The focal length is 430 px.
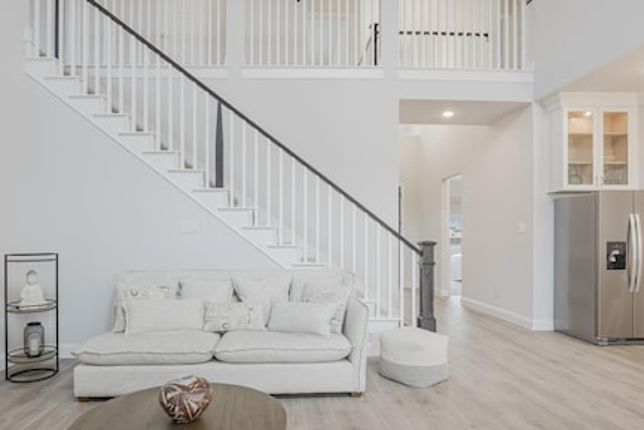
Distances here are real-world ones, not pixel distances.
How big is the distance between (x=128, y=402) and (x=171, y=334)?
3.67 ft

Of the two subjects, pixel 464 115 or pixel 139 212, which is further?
pixel 464 115

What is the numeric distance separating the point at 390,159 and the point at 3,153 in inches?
158

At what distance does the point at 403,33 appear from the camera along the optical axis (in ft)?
19.1

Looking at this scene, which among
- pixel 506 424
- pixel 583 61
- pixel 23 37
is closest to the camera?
pixel 506 424

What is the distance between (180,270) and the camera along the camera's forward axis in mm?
3913

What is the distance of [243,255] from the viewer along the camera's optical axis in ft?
13.3

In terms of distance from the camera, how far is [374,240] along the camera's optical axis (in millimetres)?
4945

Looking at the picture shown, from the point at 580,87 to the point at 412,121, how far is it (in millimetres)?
2062

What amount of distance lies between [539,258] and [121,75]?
5189mm

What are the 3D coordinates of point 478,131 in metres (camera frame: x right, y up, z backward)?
(2.39, 1.27, -6.97)

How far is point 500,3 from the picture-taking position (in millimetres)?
6235

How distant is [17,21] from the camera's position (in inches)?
151

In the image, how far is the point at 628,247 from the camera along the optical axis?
484 cm

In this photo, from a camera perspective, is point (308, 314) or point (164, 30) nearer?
point (308, 314)

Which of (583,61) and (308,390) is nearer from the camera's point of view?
(308,390)

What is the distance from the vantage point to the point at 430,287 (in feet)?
13.6

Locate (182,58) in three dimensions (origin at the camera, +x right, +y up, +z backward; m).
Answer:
(-1.70, 1.87, -5.16)

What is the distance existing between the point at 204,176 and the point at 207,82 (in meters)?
1.51

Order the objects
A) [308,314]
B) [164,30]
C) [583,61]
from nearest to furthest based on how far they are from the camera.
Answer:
[308,314], [583,61], [164,30]

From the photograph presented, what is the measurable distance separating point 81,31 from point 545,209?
591cm

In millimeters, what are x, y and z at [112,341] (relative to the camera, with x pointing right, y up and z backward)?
(-1516, -915, -2953)

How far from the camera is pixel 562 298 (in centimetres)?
527
